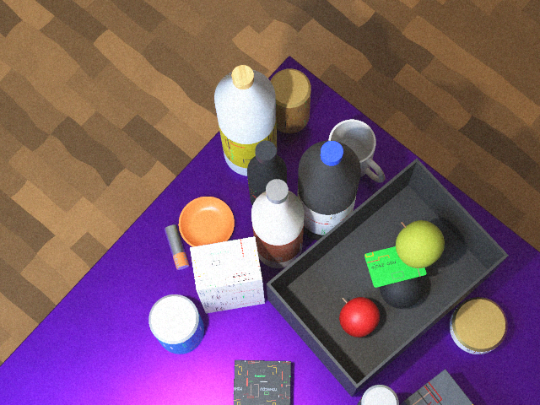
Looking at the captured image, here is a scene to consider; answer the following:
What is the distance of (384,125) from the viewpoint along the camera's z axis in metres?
2.414

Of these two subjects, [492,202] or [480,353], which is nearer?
[480,353]

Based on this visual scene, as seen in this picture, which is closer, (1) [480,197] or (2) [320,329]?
(2) [320,329]

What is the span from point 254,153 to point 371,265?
247 millimetres

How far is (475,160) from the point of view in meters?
2.386

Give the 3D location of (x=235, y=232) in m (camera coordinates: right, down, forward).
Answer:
(-0.055, 0.048, 1.683)

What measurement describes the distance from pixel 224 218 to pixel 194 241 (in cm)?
6.2

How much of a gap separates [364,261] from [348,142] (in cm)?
20.3

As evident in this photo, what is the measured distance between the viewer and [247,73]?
4.672ft

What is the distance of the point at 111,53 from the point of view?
247.6 cm

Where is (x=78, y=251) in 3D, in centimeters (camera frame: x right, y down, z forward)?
(-43.0, 10.9, 234.0)

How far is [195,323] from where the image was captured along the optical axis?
1.530 metres

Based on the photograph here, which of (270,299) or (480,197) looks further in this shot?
(480,197)

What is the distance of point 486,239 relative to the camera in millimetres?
1561

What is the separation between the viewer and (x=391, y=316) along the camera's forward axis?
163.6cm

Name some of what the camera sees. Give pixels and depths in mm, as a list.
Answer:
- battery [176, 247]: 1655 mm

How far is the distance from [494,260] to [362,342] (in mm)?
240

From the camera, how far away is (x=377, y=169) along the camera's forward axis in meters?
1.635
